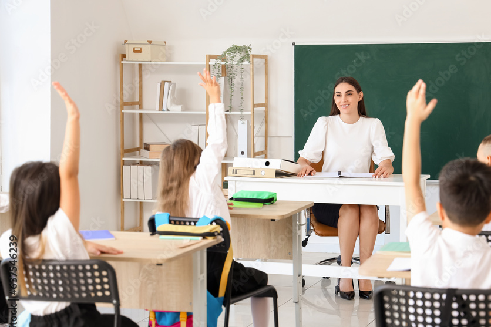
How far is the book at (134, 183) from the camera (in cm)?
559.4
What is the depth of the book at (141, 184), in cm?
558.2
